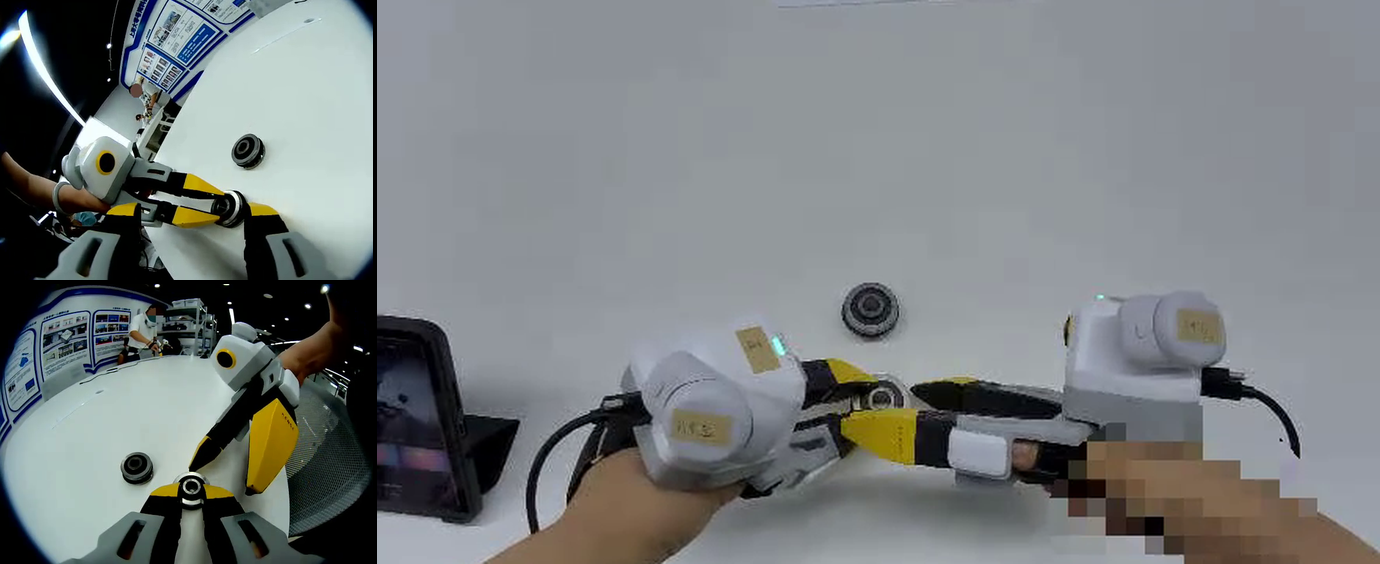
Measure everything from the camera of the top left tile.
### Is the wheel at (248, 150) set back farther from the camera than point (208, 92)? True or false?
false

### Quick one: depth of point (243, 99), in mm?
249 mm

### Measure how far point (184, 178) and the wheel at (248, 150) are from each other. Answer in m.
0.078 m

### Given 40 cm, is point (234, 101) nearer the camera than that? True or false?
true

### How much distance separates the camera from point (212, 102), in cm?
38.2 cm

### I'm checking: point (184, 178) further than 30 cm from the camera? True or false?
false

